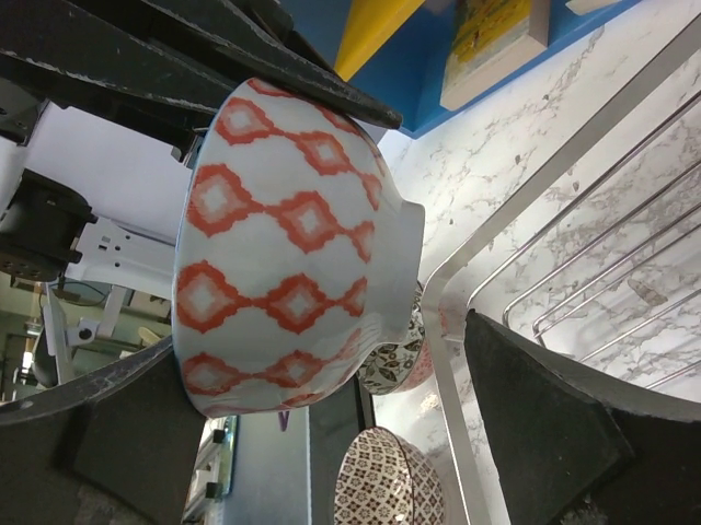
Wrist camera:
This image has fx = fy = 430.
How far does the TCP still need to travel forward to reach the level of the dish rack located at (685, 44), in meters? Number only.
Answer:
0.10
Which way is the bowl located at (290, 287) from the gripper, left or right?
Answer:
left
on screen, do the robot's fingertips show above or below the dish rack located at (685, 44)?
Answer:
below
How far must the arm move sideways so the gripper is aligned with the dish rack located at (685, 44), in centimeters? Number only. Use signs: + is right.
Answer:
+14
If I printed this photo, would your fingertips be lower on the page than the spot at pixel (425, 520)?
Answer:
no
